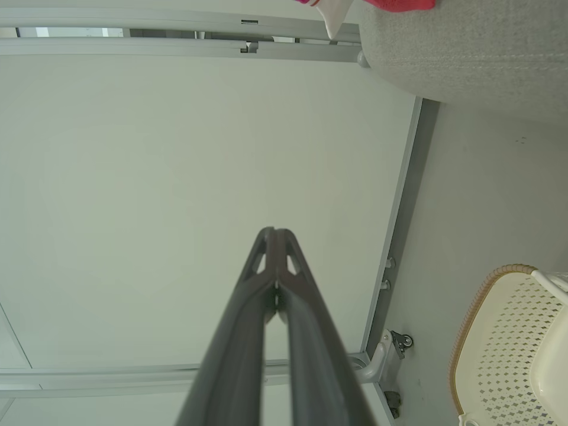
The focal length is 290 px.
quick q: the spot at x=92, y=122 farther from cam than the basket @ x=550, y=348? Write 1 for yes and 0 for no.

1

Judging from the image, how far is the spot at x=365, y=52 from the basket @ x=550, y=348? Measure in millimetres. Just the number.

533

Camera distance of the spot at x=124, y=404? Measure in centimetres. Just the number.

83.6

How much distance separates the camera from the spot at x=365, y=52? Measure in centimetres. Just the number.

40.6

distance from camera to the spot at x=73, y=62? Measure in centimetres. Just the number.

58.7

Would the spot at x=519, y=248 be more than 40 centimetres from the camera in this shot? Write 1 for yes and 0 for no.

1

